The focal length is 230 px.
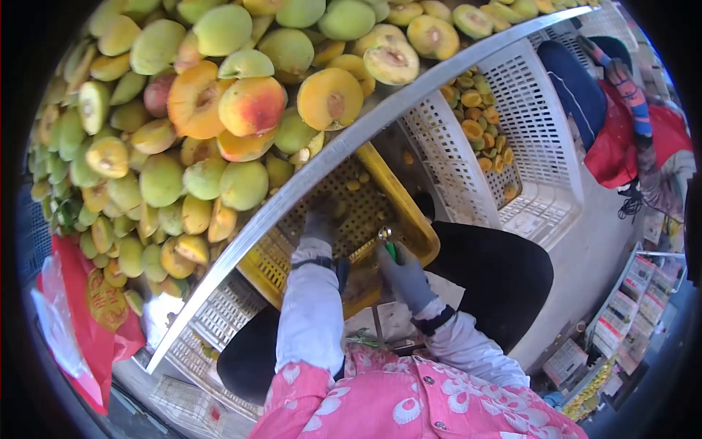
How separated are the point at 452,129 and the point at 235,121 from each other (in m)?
0.354

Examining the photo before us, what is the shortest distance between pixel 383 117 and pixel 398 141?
435 millimetres

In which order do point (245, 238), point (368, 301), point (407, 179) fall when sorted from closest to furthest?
point (245, 238) < point (368, 301) < point (407, 179)

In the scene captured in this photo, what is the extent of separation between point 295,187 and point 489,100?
2.222 feet

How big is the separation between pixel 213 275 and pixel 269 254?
11.86 inches

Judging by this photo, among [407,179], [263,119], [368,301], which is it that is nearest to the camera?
[263,119]

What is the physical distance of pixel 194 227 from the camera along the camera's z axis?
8.35 inches

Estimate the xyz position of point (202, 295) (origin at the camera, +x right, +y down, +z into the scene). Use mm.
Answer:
(-215, 89, 241)

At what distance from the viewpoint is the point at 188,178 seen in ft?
0.583

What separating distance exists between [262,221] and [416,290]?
265mm

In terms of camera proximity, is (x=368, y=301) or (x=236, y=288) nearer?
(x=368, y=301)

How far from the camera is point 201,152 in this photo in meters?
0.193

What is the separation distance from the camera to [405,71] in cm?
17.5

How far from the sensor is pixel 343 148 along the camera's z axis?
7.93 inches

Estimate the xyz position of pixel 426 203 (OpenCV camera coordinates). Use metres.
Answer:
(0.204, -0.079, 0.673)

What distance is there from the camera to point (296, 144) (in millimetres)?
221

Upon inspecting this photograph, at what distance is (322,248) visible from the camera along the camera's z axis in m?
0.414

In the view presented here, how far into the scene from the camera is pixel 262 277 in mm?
442

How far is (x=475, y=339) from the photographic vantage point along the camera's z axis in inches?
11.68

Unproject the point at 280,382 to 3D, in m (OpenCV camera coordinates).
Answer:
(-0.101, 0.192, 0.223)

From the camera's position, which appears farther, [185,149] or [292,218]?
[292,218]

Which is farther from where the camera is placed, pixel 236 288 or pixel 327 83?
pixel 236 288

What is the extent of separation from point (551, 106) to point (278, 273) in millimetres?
820
